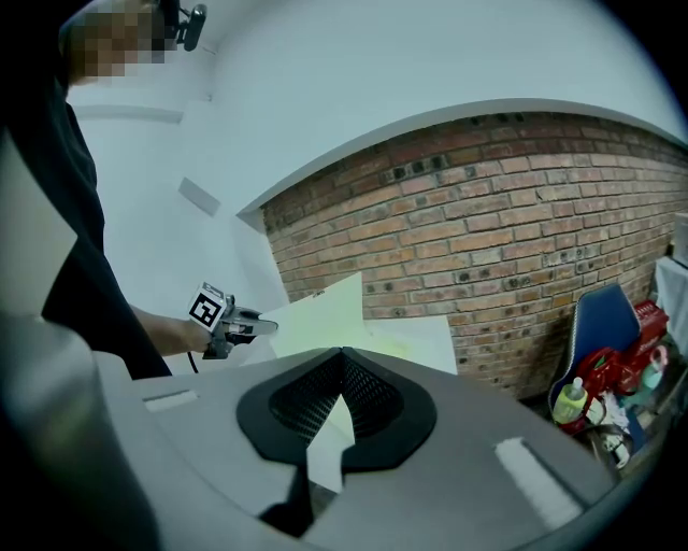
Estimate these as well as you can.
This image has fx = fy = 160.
How far does the surface at (362, 265) lie from the point of view of this shot? Reply in plain English.

Maybe 66.5 centimeters.

Farther one, the surface at (233, 283) or the surface at (277, 326)? Reply in plain English.

That would be the surface at (233, 283).

The surface at (411, 129) — depth? Reply in plain English.

It's 39.1 centimeters away.

What's the camera depth reading for the surface at (347, 242)? Reply in plain English.

About 66.5 centimeters.

depth from camera for the surface at (448, 287)
Reply in plain English.

Depth: 54.3 centimeters.

Tell me the distance between the camera and the surface at (401, 252). Reply in plain English.

Depth: 58.4 centimeters.

